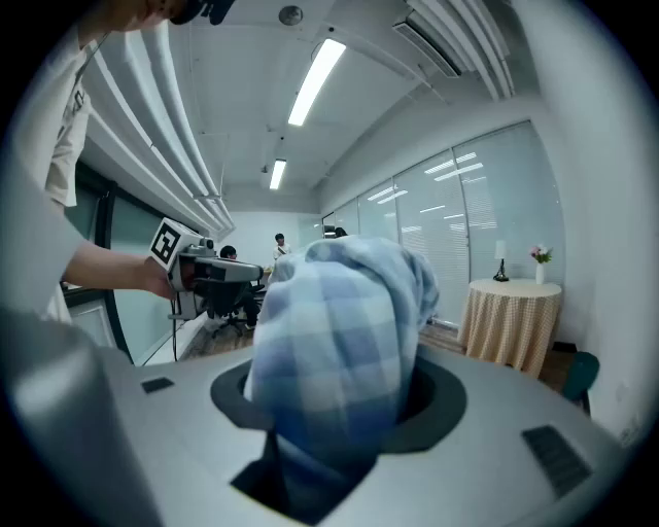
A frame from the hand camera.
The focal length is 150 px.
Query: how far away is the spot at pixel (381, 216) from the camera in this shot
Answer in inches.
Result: The spot at pixel (381, 216) sits about 110.3 in away.
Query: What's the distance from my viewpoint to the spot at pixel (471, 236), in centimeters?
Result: Approximately 146.6 cm.
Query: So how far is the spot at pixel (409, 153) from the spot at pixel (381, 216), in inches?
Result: The distance is about 47.0 in.
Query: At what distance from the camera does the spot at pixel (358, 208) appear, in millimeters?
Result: It's about 3399 mm away.
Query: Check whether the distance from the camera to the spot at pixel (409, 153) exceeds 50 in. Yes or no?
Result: Yes.
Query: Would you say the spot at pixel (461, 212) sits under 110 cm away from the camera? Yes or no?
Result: No.
